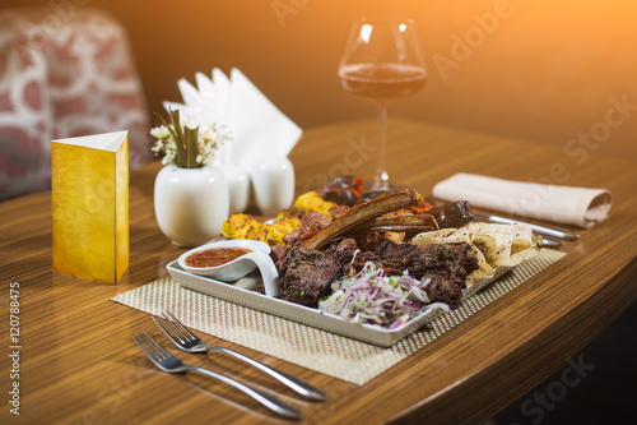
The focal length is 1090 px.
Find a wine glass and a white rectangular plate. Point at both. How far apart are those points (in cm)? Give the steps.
Wine glass: at (382, 73), depth: about 142.7 cm
White rectangular plate: at (316, 314), depth: about 101.2 cm
Difference across the image: about 28.9 cm
Depth difference = 142.7 - 101.2 = 41.5 cm
Distance = sqrt(difference across the image^2 + depth difference^2) = sqrt(28.9^2 + 41.5^2) = 50.6 cm
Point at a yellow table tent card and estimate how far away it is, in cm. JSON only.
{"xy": [91, 206], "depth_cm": 112.4}
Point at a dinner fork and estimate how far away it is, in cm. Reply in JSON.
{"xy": [203, 346], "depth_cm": 98.5}
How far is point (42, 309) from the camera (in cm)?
107.6
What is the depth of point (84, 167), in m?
1.121
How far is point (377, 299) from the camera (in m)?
1.004
